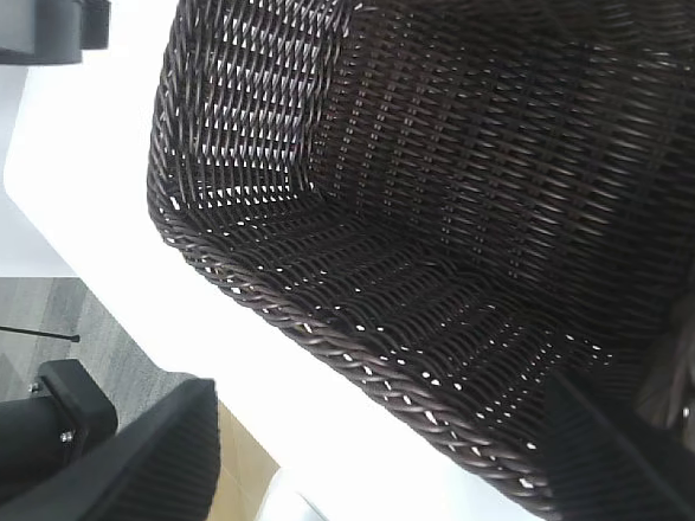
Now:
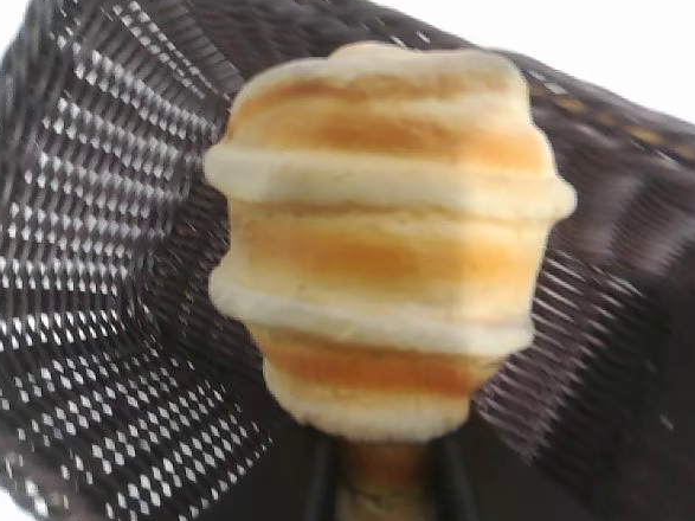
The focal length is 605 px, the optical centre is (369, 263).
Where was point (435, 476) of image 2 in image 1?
on the gripper
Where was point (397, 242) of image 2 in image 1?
out of view
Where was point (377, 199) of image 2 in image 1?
out of view
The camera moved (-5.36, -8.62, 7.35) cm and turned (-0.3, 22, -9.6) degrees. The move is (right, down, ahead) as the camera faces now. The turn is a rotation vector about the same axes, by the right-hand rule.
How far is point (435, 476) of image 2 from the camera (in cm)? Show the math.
In image 1: it moves with the camera, so can't triangulate
Depth by eye ≈ 9.5 cm
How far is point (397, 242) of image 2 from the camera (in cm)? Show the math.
In image 1: out of view, so can't triangulate
Depth by eye ≈ 8.3 cm
